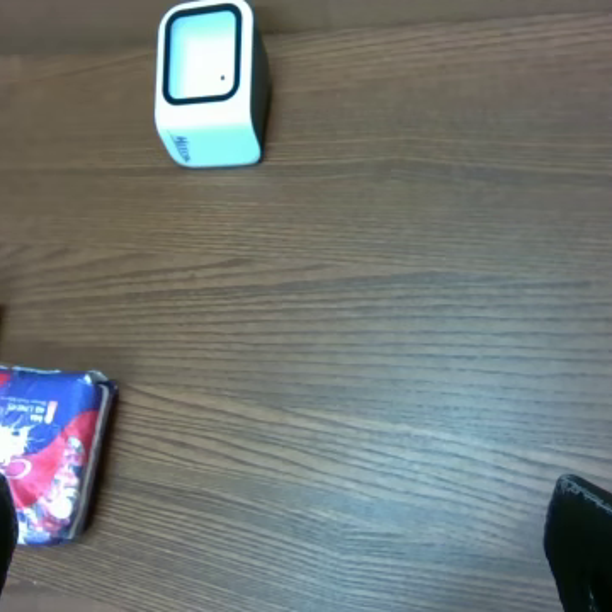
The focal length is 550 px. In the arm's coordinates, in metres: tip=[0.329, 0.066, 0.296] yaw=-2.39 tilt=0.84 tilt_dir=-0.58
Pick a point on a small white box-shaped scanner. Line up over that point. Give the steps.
Small white box-shaped scanner: at (211, 94)
Going straight down, the gripper lands at: (391, 518)
Offset right in the image ≈ -0.124 m
Offset up in the image ≈ 0.333 m
Image right, in the arm's axes = (cos(yaw), sin(yaw)) = (cos(-2.39), sin(-2.39)) = (-0.731, -0.683)
Image up, in the arm's axes = (-sin(yaw), cos(yaw)) = (0.683, -0.731)
Move = offset right * image right + offset up * image up = -0.124 * (-0.731, -0.683) + 0.333 * (0.683, -0.731) = (0.318, -0.159) m
Goal = tip + move = (0.329, 0.066) + (0.318, -0.159) = (0.647, -0.093) m
Length of the move = sqrt(0.318^2 + (-0.159)^2) = 0.356 m
Lined up already (within 0.02 m)? 0.356 >= 0.02, so no
